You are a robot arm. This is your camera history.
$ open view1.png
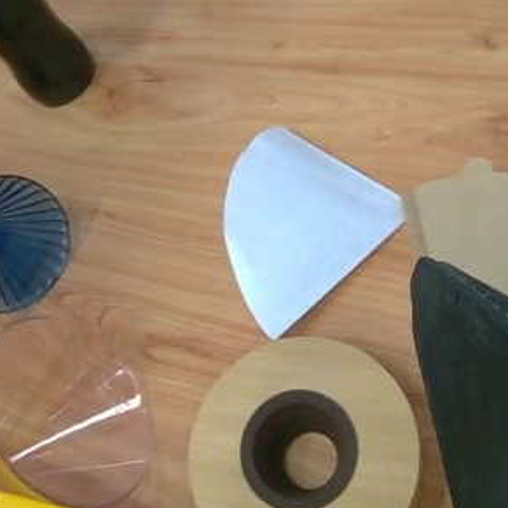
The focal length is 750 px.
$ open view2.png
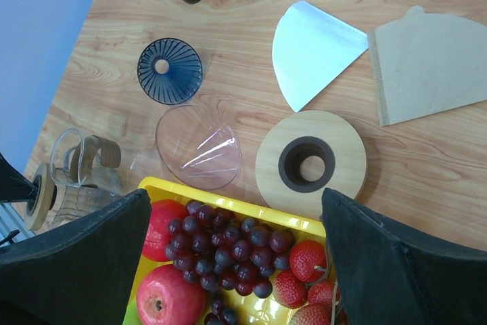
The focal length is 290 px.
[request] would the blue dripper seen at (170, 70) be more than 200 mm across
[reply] no
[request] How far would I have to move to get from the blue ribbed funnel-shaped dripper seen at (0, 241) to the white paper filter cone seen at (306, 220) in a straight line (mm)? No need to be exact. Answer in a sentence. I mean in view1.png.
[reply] Going straight from the blue ribbed funnel-shaped dripper seen at (0, 241) to the white paper filter cone seen at (306, 220) covers 216 mm.
